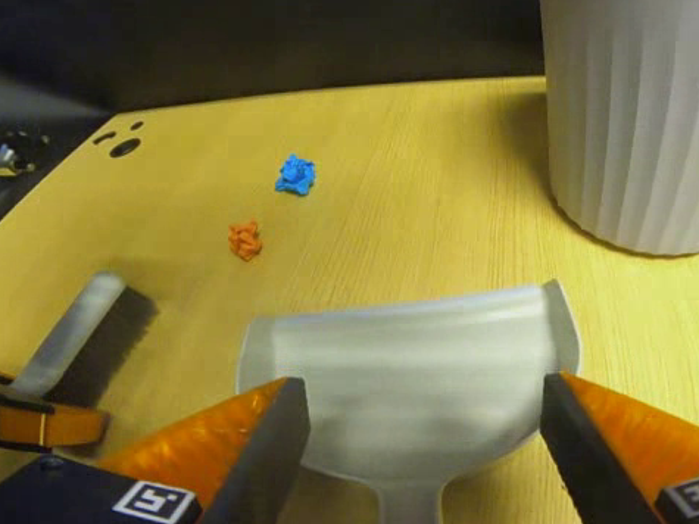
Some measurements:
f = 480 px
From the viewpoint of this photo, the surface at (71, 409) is 264 mm away.
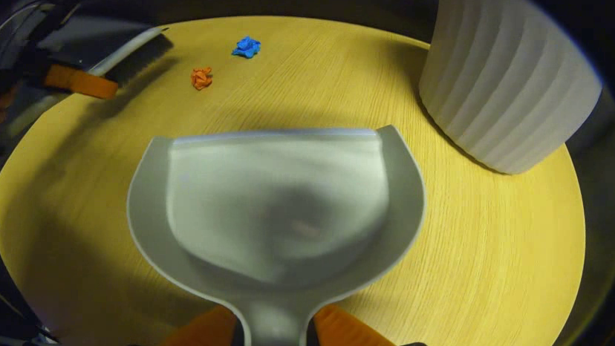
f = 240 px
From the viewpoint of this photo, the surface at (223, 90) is 263 mm away.
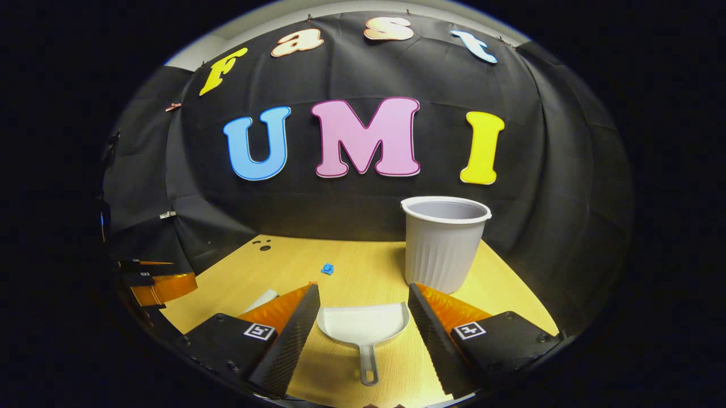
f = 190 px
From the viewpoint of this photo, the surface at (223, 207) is 709 mm away.
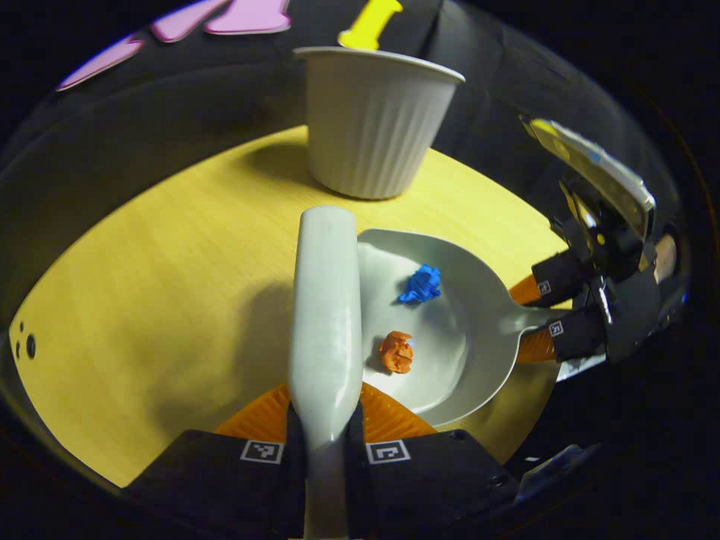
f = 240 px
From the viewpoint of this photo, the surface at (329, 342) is 107 mm away.
